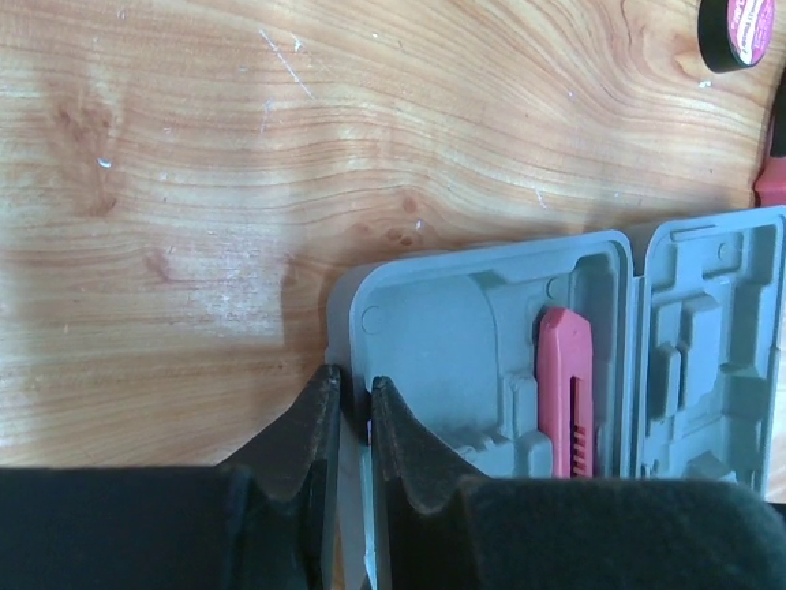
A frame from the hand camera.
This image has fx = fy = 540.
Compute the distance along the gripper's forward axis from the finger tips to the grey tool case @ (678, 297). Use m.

0.077

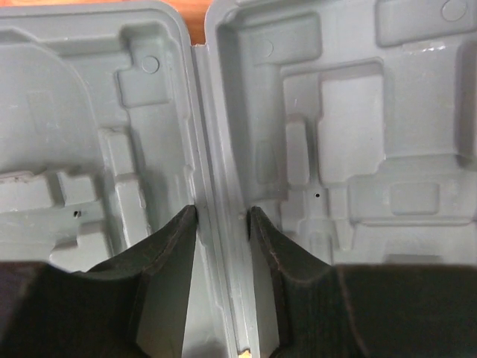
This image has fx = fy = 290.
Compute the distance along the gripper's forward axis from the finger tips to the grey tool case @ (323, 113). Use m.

0.031

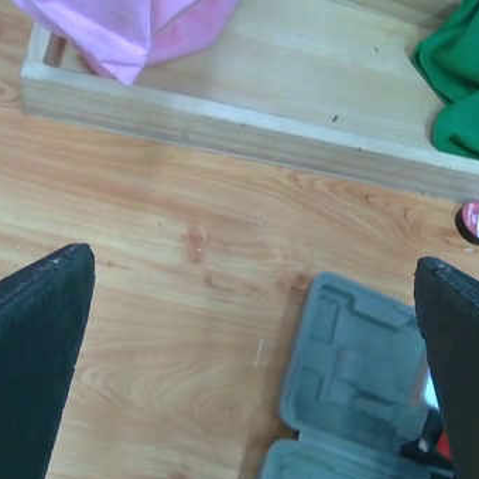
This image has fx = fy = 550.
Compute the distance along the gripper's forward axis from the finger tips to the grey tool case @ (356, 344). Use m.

0.112

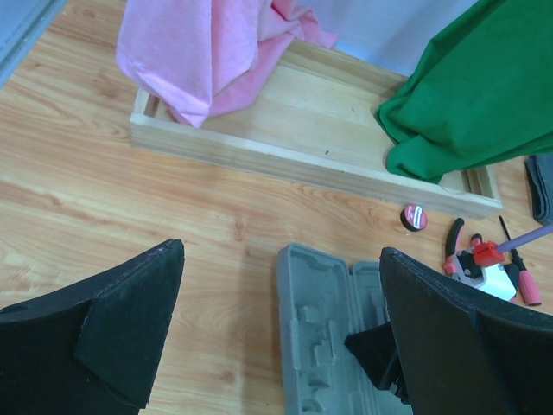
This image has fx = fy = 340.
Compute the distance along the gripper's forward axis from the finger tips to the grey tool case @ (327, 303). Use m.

0.094

